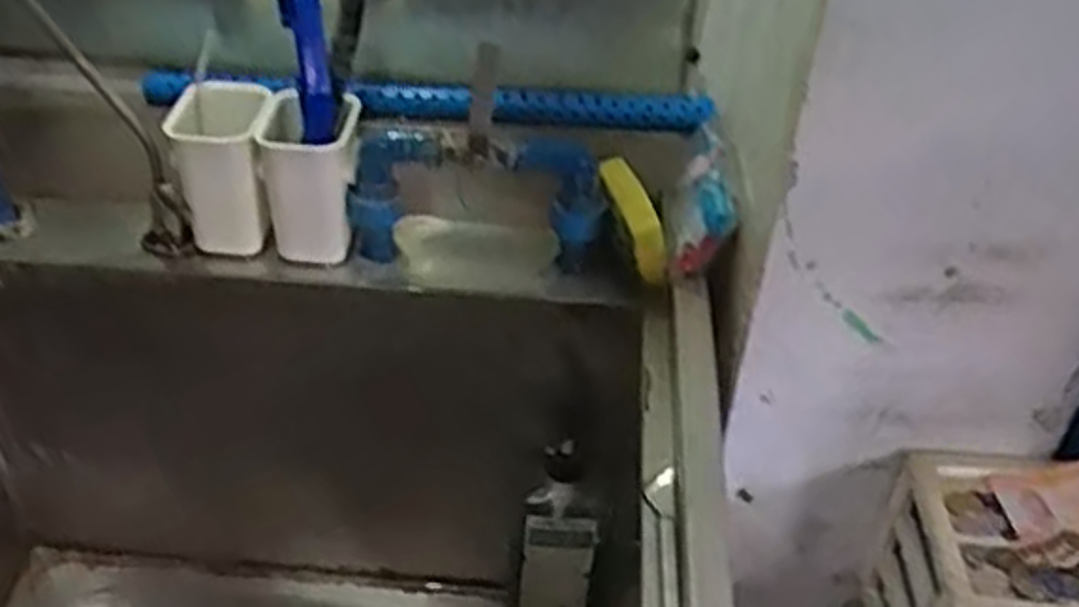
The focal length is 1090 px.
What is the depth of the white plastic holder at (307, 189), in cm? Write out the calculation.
Endpoints: (295, 89), (283, 260)
Physical span ≈ 13.9 cm
Apparent span = √((295 − 283)² + (260 − 89)²) = 171 px
Depth = focal length × physical span ÷ apparent span = 1090 × 13.9 ÷ 171 = 88.6 cm
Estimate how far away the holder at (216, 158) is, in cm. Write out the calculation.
Endpoints: (215, 79), (211, 256)
Physical span ≈ 14.3 cm
Apparent span = √((215 − 211)² + (256 − 79)²) = 177 px
Depth = focal length × physical span ÷ apparent span = 1090 × 14.3 ÷ 177 = 88.1 cm
